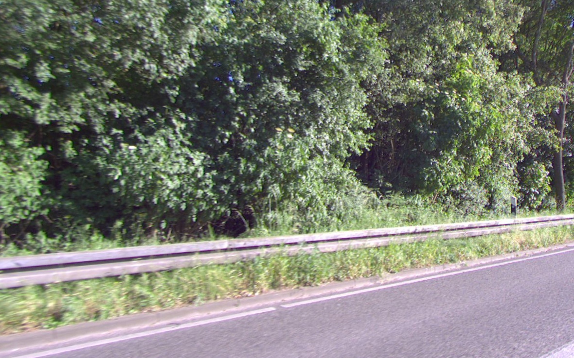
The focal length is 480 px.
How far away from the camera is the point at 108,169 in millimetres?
8634

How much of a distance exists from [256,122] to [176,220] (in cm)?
252

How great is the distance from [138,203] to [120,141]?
1.28m

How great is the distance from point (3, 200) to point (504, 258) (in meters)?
9.11

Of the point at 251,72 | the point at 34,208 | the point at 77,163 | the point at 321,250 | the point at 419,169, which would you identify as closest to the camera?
the point at 321,250

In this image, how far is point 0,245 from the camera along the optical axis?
8.42 meters

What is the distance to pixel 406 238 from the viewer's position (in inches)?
336

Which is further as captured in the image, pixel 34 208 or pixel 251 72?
pixel 251 72

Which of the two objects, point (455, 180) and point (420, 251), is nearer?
point (420, 251)

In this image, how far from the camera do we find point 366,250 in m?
7.85

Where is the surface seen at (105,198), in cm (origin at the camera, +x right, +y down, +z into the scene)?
(-321, 34, 887)

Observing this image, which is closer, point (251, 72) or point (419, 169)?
point (251, 72)

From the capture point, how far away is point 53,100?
8.49 meters

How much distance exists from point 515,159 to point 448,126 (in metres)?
7.65

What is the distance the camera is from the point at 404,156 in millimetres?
13524

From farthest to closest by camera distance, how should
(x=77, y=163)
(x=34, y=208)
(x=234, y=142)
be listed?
(x=234, y=142), (x=77, y=163), (x=34, y=208)

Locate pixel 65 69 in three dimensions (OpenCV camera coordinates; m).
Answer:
(-3.71, -1.79, 8.47)

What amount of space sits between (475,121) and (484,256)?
4585mm

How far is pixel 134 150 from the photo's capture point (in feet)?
28.1

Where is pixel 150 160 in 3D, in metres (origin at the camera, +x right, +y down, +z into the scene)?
(-2.35, -0.31, 8.59)

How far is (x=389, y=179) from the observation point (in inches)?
542

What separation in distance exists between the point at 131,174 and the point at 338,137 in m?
4.70

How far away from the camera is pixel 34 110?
26.2ft
